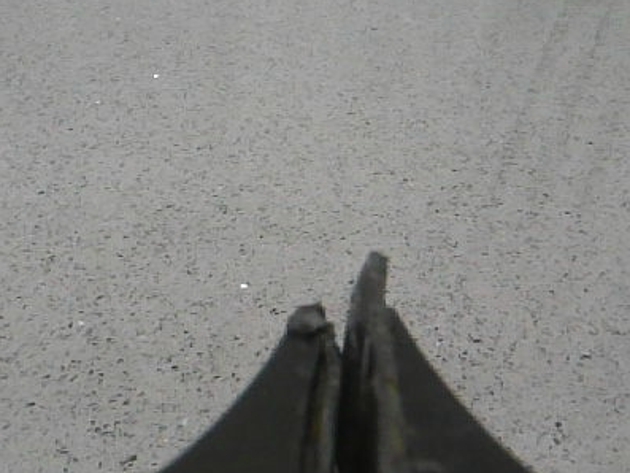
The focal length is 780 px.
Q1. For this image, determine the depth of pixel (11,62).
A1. approximately 0.539 m

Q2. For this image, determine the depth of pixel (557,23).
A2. approximately 0.630 m

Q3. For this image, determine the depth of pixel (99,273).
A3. approximately 0.371 m

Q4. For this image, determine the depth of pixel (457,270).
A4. approximately 0.378 m

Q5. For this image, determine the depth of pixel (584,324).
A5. approximately 0.350 m

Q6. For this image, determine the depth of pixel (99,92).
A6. approximately 0.510 m

